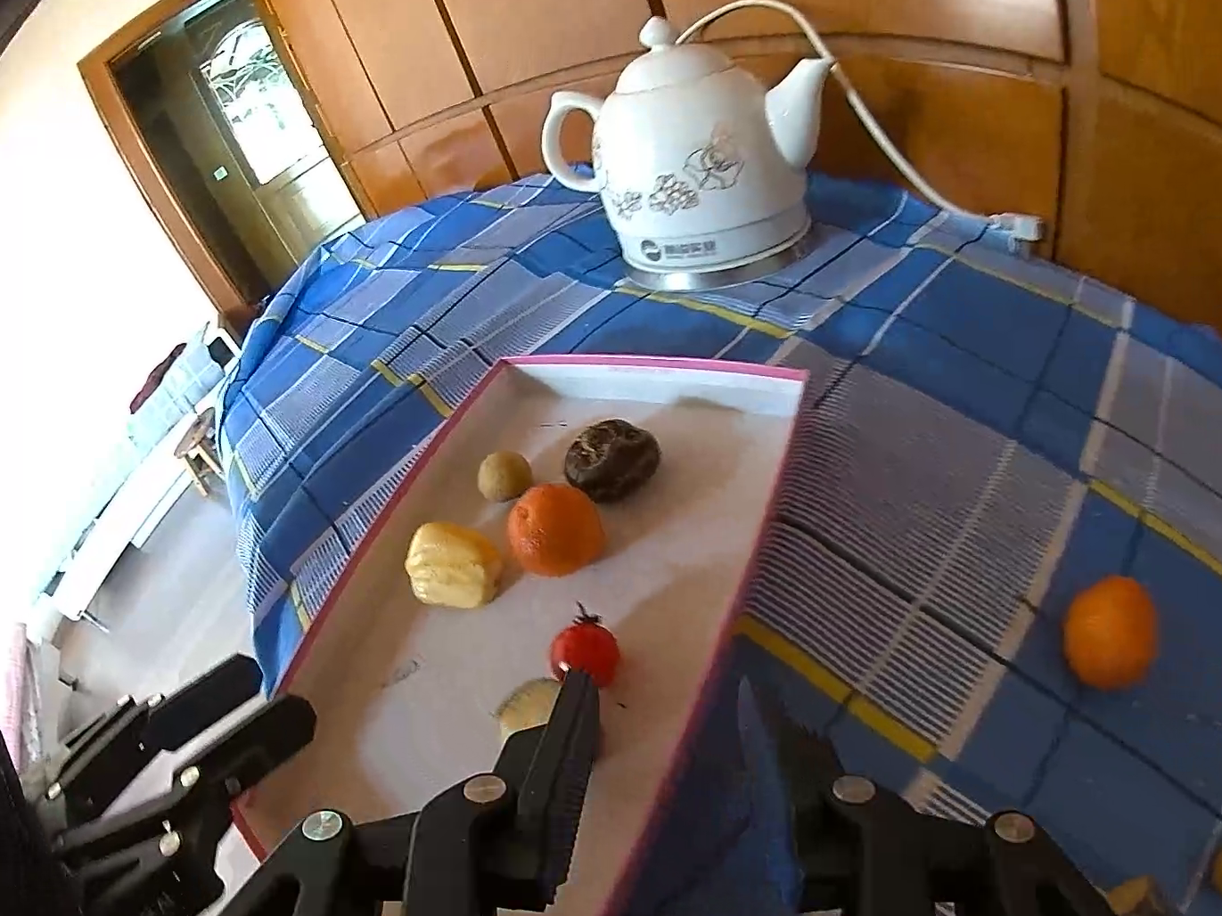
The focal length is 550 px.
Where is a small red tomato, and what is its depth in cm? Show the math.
Position in the image: (587, 646)
Endpoints: (558, 634), (614, 673)
Span in the image = √((614 − 558)² + (673 − 634)²) = 68 px
Real span ≈ 2.4 cm
Distance = focal length × real span / span in the image = 550 × 2.4 / 68 = 19.4 cm
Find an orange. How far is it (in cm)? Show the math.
Position in the image: (553, 525)
Endpoints: (539, 484), (569, 573)
Span in the image = √((569 − 539)² + (573 − 484)²) = 94 px
Real span ≈ 3.8 cm
Distance = focal length × real span / span in the image = 550 × 3.8 / 94 = 22.2 cm
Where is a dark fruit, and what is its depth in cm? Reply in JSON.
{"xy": [612, 457], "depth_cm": 23.7}
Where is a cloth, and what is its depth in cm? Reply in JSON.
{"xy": [1013, 433], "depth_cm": 22.7}
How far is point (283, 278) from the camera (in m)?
2.996
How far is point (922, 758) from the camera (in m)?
0.163
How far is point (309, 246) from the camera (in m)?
3.056
